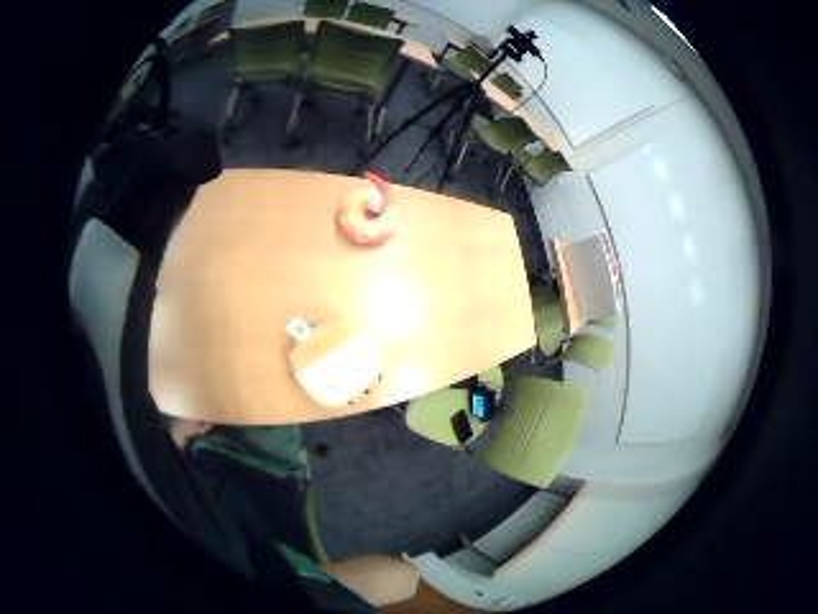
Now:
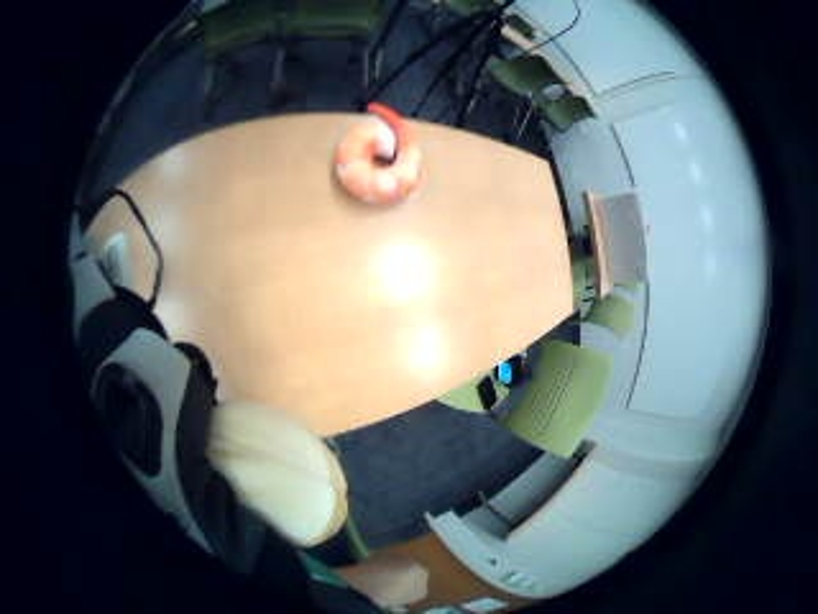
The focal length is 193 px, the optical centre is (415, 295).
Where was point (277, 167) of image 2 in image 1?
[295, 208]
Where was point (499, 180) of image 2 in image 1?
[464, 231]
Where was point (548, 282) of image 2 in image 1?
[508, 315]
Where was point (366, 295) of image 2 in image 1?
[350, 311]
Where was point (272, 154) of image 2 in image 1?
[292, 197]
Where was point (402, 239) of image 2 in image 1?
[381, 272]
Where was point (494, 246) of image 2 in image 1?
[456, 283]
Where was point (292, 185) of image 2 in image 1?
[305, 223]
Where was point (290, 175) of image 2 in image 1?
[304, 216]
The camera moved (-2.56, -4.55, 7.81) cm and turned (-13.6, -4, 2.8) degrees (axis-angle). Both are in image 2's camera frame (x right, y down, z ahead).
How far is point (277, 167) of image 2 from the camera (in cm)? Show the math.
In image 1: (295, 208)
Lens distortion: too large to triangulate
Depth ≈ 18.5 cm
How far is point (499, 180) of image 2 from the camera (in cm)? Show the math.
In image 1: (464, 231)
Lens distortion: too large to triangulate
Depth ≈ 33.8 cm
